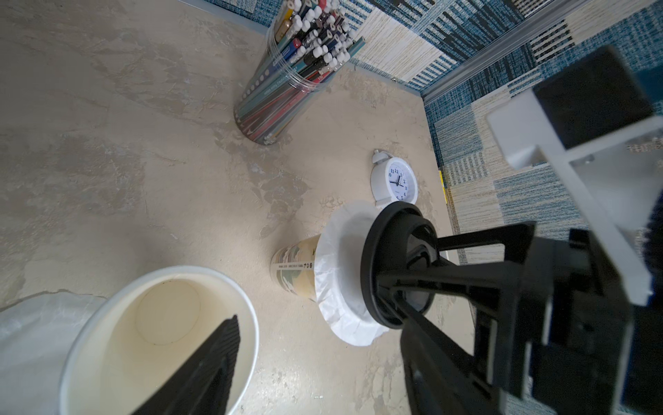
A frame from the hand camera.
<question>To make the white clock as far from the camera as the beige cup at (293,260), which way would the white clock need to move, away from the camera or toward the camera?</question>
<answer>toward the camera</answer>
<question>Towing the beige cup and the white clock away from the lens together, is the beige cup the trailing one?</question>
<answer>yes</answer>
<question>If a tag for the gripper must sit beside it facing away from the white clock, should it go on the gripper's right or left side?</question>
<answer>left</answer>
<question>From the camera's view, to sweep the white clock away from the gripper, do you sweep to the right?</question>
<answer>yes</answer>
